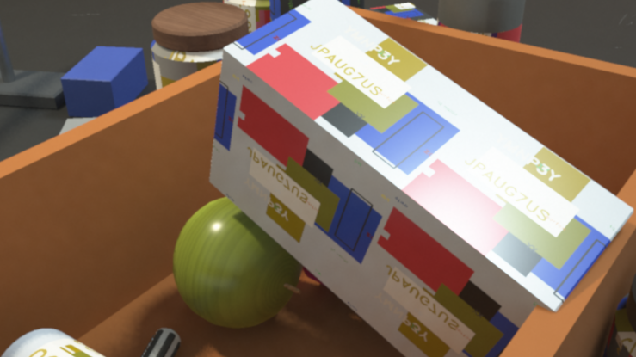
Q: Which sits further from the lens, the spot at (256, 248) or the block at (104, 81)?
A: block at (104, 81)
Q: Tell me: the box at (402, 189) or the spot at (360, 3), which is nearer the camera?
A: box at (402, 189)
Q: Depth of the spot at (64, 173) from the viewer in millimeters?
A: 352
Q: Would you say the spot at (588, 140) lies more than 300 millimeters from where the camera is? Reply YES or NO.
A: YES.
Q: Who's farther from the camera here, the spot at (63, 347) or the spot at (620, 131)?
A: spot at (620, 131)
Q: How far is the spot at (253, 250) from me, looking through this camera in millimeters?
A: 362
Q: How far would I have to move to get from the block at (104, 81) to the box at (402, 189) in a straight line in millimeters?
A: 427
